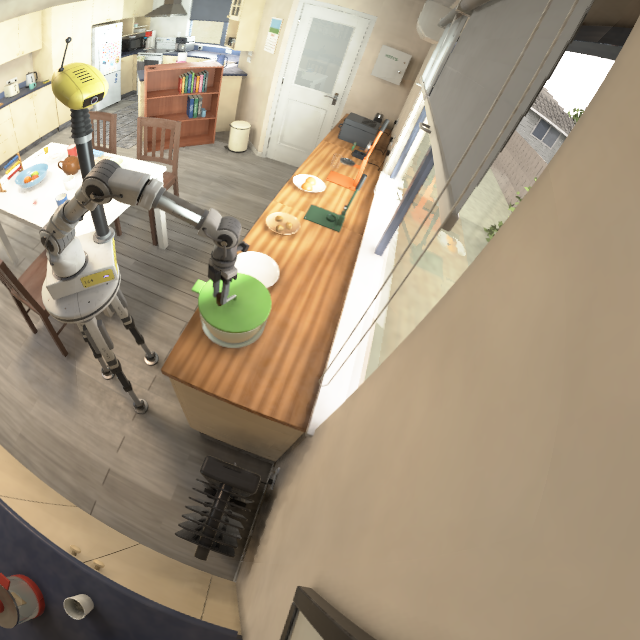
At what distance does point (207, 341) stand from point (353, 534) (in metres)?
0.842

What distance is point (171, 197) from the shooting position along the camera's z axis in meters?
0.615

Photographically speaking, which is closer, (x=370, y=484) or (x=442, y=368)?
(x=442, y=368)

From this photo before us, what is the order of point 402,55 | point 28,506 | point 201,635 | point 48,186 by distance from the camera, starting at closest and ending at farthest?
point 201,635 → point 28,506 → point 48,186 → point 402,55

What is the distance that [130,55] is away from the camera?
3392 mm

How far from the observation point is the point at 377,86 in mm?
2546

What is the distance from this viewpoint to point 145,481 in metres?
1.397

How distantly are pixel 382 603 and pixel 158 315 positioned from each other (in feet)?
7.121

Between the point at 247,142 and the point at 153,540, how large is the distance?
4066mm

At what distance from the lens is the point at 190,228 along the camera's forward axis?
252.7cm

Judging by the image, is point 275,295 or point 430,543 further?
point 275,295

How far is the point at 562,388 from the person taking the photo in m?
0.145

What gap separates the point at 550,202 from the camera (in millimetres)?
204

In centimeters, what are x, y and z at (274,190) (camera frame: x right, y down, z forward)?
(-49.0, -139.6, 315.3)

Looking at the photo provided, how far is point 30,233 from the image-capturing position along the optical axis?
1996 mm

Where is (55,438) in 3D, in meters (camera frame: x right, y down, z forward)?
(-1.599, 0.716, 1.316)

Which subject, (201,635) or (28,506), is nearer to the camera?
(201,635)

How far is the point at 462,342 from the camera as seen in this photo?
0.292 m

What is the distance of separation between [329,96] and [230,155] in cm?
141.7

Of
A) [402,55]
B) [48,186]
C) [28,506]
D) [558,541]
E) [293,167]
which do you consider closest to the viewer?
[558,541]

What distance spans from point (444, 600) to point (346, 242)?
149.7cm

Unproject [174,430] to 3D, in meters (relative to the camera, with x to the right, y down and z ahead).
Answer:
(-0.850, 0.646, 1.616)

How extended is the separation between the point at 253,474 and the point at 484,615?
1110 mm
